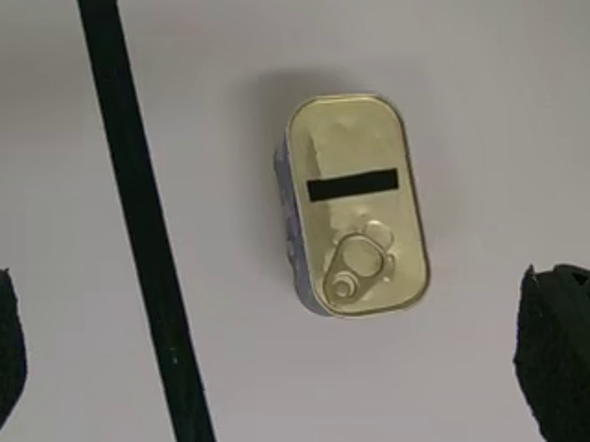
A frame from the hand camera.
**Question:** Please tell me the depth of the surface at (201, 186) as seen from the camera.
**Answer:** Roughly 0.360 meters

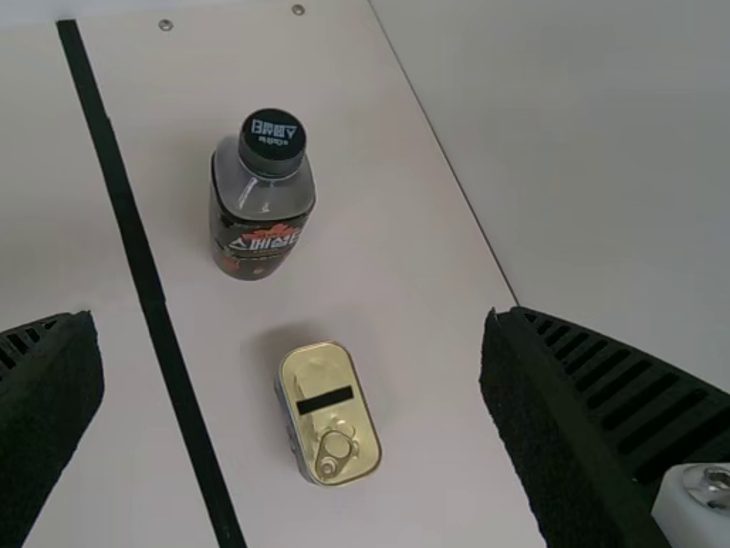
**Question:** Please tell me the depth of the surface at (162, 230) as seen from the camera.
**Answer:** Roughly 0.460 meters

